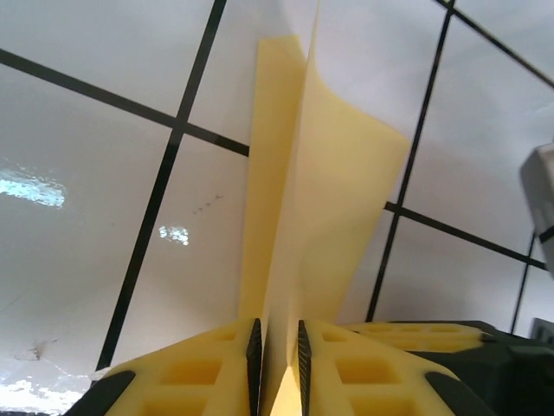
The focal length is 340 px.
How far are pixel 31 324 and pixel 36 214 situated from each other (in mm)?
33

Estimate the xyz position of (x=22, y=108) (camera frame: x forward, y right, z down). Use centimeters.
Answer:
(9.9, -7.4, -2.9)

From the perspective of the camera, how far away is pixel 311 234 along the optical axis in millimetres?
135

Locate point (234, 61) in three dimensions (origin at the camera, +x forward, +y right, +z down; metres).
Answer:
(0.122, -0.015, -0.053)

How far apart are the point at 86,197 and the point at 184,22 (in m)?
0.067

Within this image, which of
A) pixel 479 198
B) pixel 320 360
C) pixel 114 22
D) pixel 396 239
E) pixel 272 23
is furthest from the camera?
pixel 479 198

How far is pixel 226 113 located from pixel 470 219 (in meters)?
0.132

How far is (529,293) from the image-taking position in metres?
0.193

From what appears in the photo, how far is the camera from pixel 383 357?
6.8cm

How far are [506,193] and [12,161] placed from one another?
217 millimetres

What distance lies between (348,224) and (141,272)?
82 millimetres

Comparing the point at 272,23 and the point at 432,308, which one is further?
the point at 432,308

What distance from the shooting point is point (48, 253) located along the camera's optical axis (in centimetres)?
10.3

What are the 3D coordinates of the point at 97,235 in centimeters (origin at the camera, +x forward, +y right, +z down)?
(10.8, -5.6, 0.8)

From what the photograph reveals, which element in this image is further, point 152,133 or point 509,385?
point 152,133

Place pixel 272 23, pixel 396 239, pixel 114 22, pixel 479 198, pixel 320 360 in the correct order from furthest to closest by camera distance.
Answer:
pixel 479 198 > pixel 396 239 > pixel 272 23 > pixel 114 22 > pixel 320 360

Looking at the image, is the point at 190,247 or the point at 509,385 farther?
the point at 190,247

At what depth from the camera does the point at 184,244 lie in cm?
11.8

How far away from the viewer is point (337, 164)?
0.459 ft

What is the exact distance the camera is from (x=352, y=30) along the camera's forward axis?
0.462 ft

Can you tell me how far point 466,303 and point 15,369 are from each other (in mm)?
189

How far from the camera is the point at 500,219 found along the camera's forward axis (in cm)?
18.1

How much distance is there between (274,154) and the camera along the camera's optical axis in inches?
5.10
